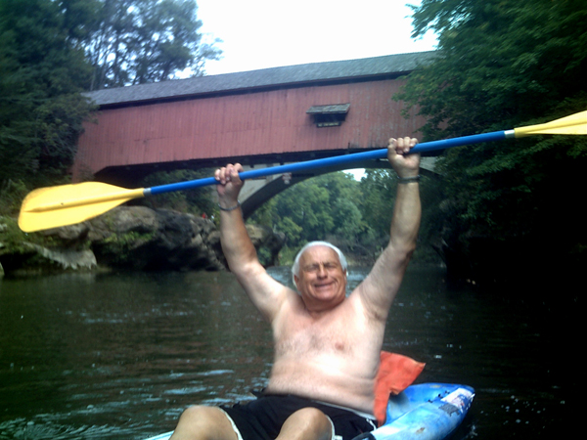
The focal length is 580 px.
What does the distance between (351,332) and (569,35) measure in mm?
7408

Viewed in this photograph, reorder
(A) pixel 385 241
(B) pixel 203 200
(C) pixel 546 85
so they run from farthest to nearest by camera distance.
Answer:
(A) pixel 385 241 → (B) pixel 203 200 → (C) pixel 546 85

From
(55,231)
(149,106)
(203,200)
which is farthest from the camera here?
(203,200)

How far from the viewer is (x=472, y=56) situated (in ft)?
35.9

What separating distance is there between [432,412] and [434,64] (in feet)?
34.2

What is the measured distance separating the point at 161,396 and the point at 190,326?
3.23 m

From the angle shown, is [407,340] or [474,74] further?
[474,74]

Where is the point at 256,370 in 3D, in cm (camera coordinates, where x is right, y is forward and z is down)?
(-30, 479, 124)

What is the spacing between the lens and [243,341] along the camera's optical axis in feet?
20.1

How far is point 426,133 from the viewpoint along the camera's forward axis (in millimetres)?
13109

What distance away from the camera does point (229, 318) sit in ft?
26.0

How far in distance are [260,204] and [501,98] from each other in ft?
59.7

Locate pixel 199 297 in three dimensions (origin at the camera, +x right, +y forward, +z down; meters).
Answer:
(-1.77, 10.88, 1.45)

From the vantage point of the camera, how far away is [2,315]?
725 centimetres

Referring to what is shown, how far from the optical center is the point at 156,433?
323 centimetres

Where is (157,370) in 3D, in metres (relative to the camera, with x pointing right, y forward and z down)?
(-1.12, 4.76, 1.23)

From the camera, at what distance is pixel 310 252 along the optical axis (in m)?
2.84

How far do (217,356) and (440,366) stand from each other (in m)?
1.99

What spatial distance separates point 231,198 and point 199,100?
16.7 metres

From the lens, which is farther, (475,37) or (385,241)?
(385,241)

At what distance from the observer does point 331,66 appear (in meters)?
18.2

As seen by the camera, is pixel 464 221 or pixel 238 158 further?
pixel 238 158

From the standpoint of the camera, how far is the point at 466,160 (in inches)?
464
